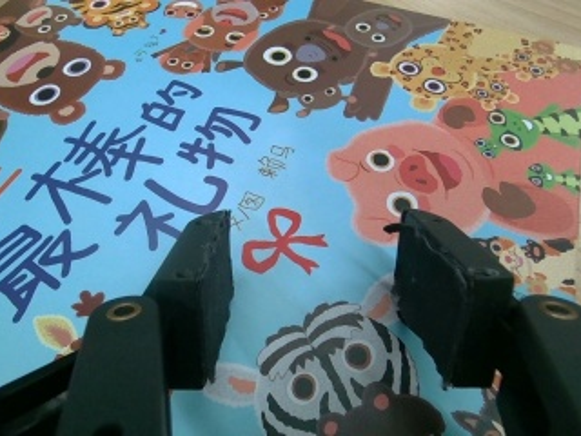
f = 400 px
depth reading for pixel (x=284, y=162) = 13.3 cm
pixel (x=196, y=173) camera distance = 13.1 cm
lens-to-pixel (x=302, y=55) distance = 16.3 cm
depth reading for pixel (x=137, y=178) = 13.0 cm
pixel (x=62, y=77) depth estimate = 15.7 cm
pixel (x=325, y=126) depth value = 14.2 cm
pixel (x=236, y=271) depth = 11.2 cm
